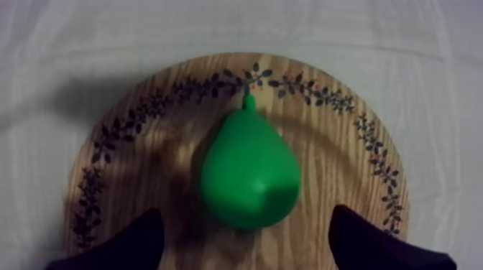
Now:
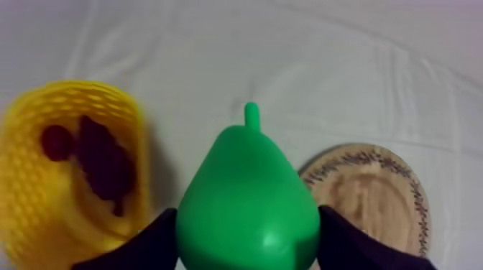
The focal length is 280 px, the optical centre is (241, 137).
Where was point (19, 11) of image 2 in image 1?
out of view
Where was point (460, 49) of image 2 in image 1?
out of view
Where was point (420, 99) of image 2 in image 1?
out of view
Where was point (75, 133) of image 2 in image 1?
out of view
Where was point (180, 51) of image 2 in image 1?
out of view
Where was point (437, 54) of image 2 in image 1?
out of view
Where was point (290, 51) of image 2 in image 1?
out of view
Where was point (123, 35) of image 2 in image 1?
out of view
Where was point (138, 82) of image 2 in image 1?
out of view
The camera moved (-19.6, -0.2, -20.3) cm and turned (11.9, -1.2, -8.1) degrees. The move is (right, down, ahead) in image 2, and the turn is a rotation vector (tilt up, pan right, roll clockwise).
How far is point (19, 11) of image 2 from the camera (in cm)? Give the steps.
Match in image 1: out of view, so can't triangulate
Depth ≈ 37.9 cm
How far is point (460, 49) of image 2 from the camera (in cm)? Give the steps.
Match in image 1: out of view, so can't triangulate
Depth ≈ 54.8 cm
